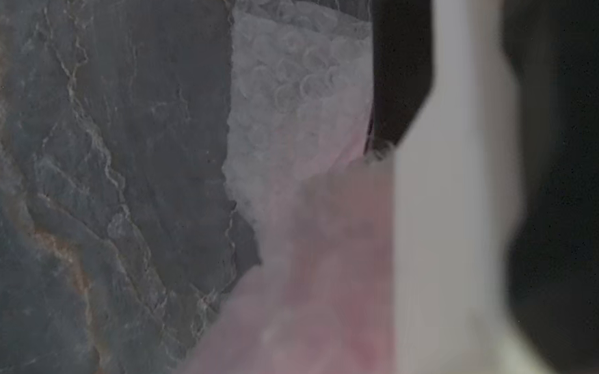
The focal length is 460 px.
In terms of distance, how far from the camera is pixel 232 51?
202 mm

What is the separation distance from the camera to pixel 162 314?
0.227m

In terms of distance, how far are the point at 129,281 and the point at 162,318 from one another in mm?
20

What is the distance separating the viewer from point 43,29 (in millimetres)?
209

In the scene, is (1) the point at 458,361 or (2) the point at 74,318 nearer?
(1) the point at 458,361

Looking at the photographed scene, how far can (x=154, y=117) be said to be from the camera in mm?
211

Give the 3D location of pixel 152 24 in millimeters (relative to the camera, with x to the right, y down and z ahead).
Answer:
(-60, -65, 203)

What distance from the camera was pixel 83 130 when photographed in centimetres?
21.5

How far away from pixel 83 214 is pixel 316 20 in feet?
0.405

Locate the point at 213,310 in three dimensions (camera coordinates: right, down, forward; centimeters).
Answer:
(-3.3, 4.8, 22.5)

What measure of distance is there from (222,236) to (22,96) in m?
0.097

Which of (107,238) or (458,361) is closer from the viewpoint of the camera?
(458,361)

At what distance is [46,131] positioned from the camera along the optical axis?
21.7cm

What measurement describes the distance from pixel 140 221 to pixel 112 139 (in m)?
0.035

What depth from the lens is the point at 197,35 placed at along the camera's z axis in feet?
0.663

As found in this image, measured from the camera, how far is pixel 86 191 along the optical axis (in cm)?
22.0

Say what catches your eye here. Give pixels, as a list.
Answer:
- bubble wrap [293, 75]
